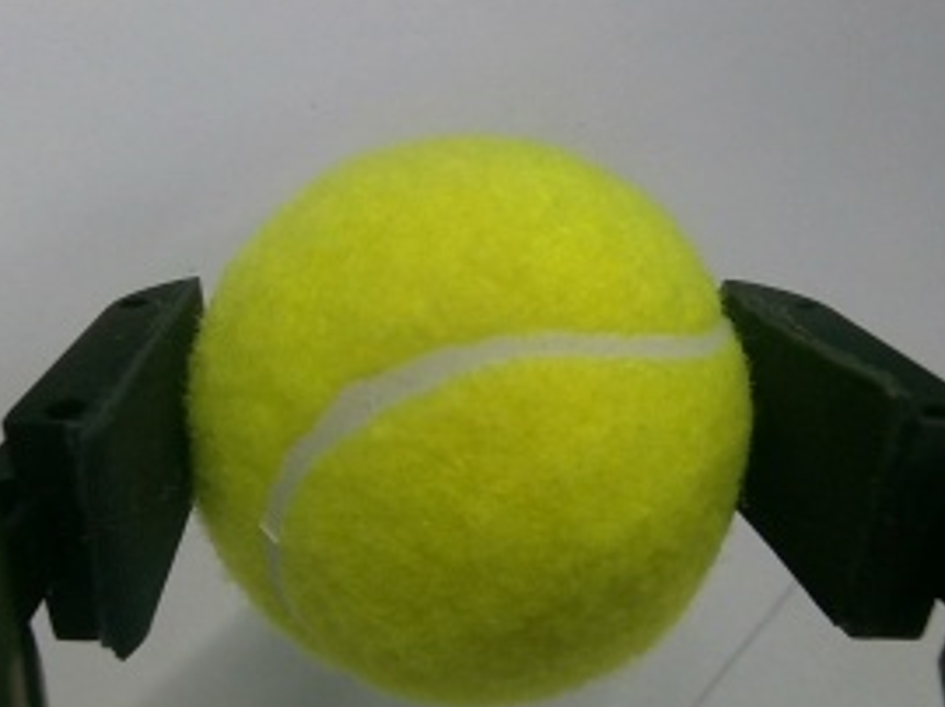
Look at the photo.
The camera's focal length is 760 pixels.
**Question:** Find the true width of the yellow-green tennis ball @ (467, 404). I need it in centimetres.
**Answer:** roughly 6.7 centimetres

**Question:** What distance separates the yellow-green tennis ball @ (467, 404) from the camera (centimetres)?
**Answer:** roughly 7.7 centimetres

